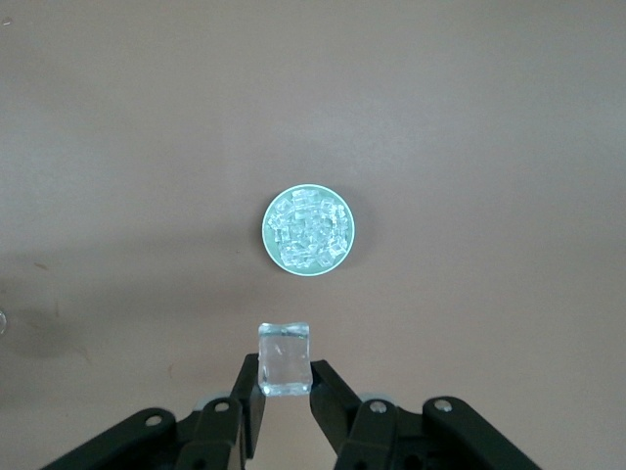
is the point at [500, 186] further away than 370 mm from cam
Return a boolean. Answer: True
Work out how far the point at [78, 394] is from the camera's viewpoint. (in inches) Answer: Approx. 24.7 in.
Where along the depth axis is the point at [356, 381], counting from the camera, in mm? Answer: Approx. 647 mm.
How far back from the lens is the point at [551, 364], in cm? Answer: Approx. 66.0 cm.
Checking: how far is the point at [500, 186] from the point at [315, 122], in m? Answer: Approx. 0.314 m.
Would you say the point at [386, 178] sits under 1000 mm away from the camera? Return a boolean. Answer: True
